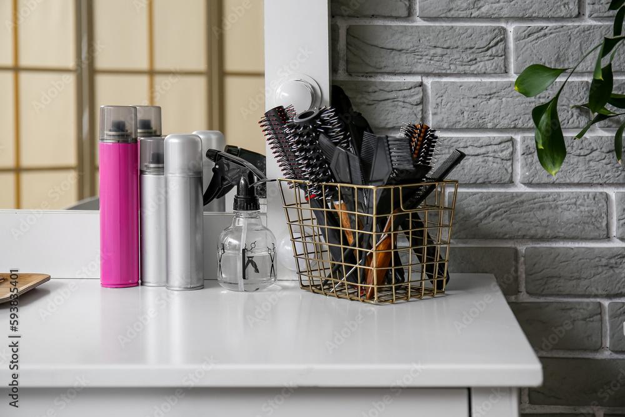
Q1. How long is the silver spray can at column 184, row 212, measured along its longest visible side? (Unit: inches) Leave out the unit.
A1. 7.9

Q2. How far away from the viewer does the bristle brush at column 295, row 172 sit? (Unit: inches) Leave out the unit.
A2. 37.9

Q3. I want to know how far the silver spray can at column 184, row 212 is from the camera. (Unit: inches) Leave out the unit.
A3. 38.5

